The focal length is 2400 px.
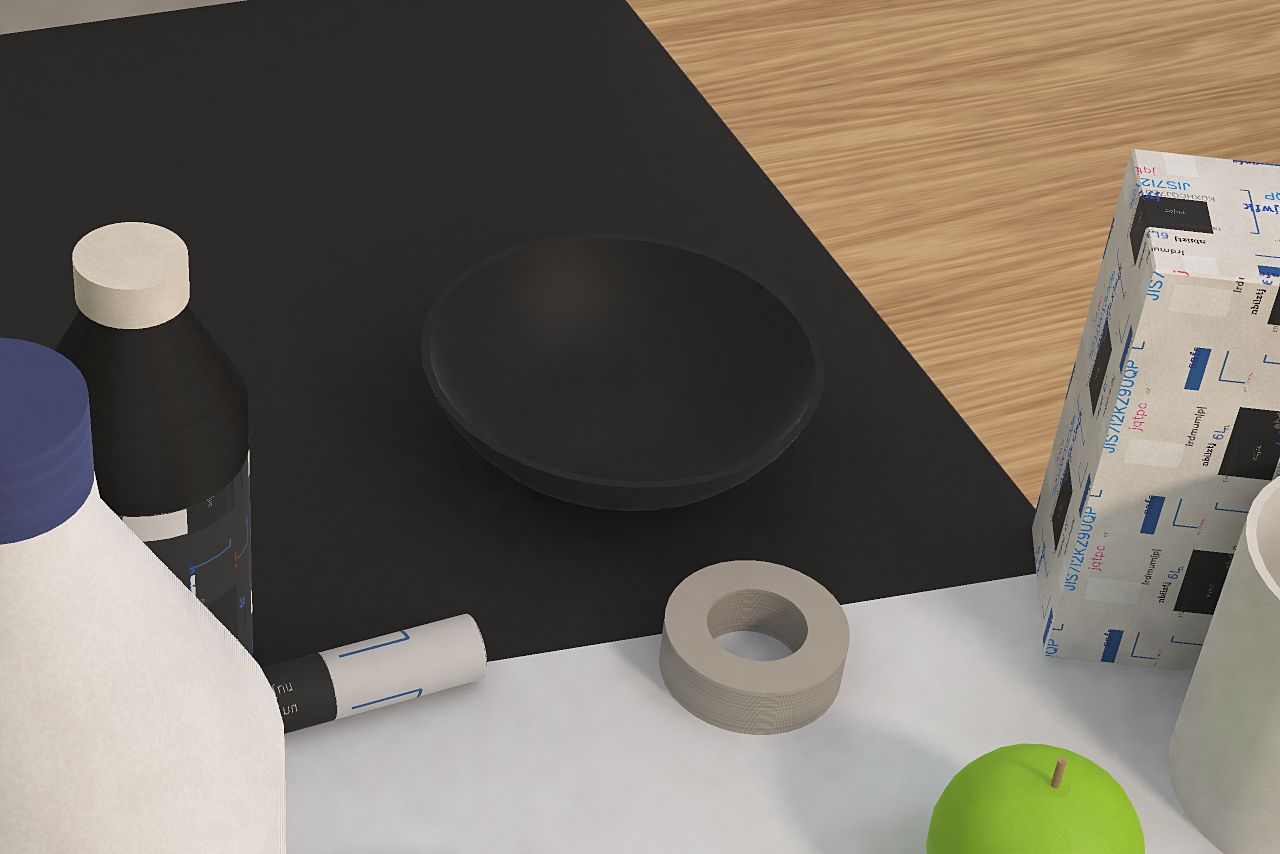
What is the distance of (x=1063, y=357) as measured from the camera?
1963 mm

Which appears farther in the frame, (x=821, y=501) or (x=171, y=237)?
(x=821, y=501)

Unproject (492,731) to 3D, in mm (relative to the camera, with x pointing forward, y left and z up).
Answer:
(735, 45, -93)

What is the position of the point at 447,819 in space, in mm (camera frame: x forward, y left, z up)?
(707, 57, -116)

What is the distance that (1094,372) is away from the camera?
2.457 ft

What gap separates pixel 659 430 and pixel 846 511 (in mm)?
72

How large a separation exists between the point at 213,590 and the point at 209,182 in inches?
11.76

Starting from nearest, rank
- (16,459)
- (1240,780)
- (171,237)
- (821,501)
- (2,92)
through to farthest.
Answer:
(16,459) < (171,237) < (1240,780) < (821,501) < (2,92)

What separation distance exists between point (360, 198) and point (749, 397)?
193 millimetres

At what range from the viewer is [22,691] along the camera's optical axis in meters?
0.37

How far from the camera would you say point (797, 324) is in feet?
2.77

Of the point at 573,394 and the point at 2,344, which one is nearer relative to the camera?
the point at 2,344

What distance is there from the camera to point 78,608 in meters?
0.37

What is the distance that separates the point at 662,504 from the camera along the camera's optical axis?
784mm

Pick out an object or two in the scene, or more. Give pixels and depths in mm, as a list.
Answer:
- battery (377, 672): 724 mm

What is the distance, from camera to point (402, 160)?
966 mm

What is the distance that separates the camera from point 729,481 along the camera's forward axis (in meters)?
0.78

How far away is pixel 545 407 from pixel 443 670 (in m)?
0.14
